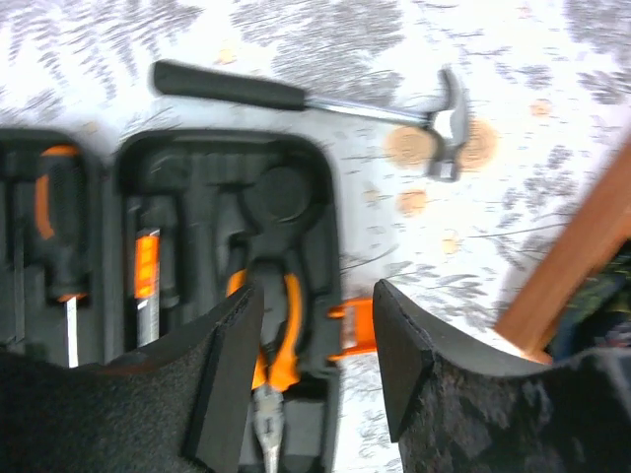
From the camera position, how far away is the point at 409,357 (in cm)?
8.8

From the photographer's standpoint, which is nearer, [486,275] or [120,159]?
[120,159]

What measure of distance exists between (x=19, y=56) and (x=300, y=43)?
0.654 feet

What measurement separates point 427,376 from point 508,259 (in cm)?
22.0

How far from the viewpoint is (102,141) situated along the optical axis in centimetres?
27.1

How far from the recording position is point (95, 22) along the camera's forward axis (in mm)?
267

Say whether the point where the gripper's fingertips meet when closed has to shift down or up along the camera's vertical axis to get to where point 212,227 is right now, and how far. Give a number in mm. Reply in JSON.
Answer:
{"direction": "up", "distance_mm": 28}

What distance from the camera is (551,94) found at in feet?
0.845

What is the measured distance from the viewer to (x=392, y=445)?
0.902ft

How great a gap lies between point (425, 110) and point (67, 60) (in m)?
0.253

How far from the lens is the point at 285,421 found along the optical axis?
250mm

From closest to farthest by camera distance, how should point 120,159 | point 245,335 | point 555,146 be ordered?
point 245,335 < point 120,159 < point 555,146

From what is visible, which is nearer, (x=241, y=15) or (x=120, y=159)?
(x=120, y=159)

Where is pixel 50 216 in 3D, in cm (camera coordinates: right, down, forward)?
(-16.8, -1.5, 23.9)

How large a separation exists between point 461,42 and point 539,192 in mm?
114

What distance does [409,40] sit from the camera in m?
0.259

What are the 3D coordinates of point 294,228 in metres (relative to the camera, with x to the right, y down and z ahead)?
(-0.016, -0.008, 0.256)

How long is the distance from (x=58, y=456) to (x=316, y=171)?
21.7 cm

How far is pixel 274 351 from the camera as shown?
253 mm

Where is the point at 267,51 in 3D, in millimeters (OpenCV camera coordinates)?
(-35, -130, 263)

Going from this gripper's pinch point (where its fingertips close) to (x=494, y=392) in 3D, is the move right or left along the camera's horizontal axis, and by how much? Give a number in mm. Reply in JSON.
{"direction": "right", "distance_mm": 22}

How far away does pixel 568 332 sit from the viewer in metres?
0.199

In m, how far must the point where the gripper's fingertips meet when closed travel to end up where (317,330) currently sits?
0.096

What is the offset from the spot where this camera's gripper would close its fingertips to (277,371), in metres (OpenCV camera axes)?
(-0.026, 0.065, 0.097)

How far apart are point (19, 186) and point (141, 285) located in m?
0.111

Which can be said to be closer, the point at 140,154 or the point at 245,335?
the point at 245,335

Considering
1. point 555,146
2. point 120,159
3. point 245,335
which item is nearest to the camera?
point 245,335
